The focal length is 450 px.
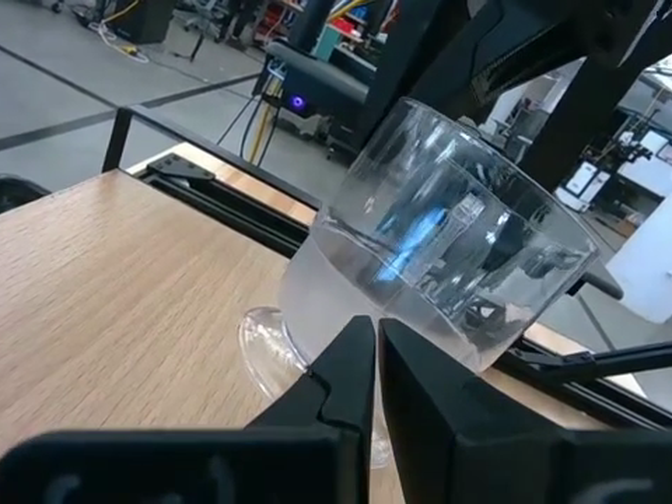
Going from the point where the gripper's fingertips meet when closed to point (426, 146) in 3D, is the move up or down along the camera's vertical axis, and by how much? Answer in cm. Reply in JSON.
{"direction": "up", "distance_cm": 4.9}

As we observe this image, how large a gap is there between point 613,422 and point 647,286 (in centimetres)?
406.6

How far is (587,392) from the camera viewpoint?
54.2 centimetres

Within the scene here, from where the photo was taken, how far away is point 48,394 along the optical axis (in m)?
0.126

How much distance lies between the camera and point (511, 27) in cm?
13.2

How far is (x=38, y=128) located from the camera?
2.208m

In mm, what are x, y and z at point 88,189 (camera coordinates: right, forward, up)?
(-121, 221, 31)

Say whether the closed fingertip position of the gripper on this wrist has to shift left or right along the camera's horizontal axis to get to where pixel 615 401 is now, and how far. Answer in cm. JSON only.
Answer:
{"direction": "right", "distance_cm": 34.7}

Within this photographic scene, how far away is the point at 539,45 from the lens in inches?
5.57

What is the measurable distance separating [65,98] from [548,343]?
9.439ft

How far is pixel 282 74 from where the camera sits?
836 mm

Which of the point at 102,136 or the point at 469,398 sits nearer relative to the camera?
the point at 469,398

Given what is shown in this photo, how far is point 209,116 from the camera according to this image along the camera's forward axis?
3343 millimetres

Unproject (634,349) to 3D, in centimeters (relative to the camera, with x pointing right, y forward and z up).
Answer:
(33.6, 50.4, -10.9)

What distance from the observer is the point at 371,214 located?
5.01 inches

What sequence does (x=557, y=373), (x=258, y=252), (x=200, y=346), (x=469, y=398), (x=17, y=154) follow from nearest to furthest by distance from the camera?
(x=469, y=398), (x=200, y=346), (x=258, y=252), (x=557, y=373), (x=17, y=154)

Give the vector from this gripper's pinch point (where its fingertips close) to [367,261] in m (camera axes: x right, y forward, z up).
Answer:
(-0.001, 0.017, 0.018)

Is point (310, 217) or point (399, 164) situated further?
point (310, 217)

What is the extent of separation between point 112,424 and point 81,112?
2.879 meters

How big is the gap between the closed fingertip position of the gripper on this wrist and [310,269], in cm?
3.8

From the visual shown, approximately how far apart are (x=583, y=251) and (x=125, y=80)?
364.5 centimetres

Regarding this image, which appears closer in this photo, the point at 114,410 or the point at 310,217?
the point at 114,410

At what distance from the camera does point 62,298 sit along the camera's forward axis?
15.7 centimetres

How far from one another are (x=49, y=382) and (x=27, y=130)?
2.511 metres

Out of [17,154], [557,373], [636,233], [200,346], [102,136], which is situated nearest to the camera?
[200,346]

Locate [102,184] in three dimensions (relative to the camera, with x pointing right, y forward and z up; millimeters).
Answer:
(-119, 230, 35)

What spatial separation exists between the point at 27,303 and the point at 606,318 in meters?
4.017
